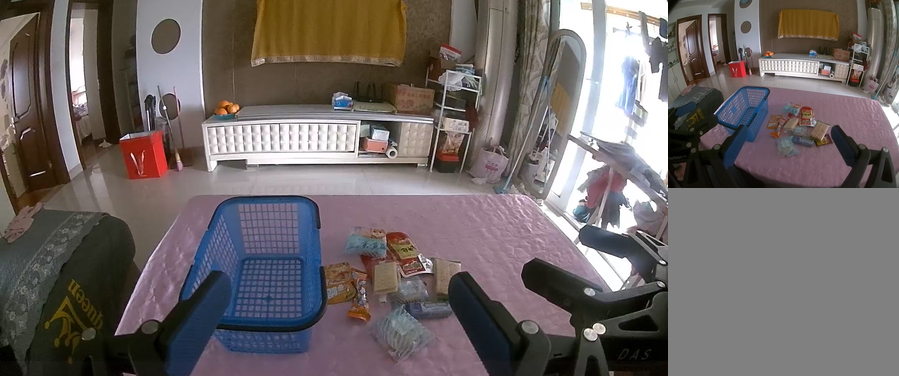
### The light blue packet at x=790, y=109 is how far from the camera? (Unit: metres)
approximately 0.484m

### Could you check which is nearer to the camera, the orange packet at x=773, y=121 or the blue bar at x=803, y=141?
the blue bar

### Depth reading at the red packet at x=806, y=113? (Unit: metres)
approximately 0.471m

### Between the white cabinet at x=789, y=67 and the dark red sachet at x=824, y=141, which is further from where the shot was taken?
the white cabinet

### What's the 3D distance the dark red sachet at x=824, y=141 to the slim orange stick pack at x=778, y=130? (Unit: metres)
approximately 0.198m

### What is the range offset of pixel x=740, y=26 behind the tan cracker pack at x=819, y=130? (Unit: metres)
approximately 1.374m

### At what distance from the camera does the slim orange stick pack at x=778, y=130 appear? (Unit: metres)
approximately 0.396m

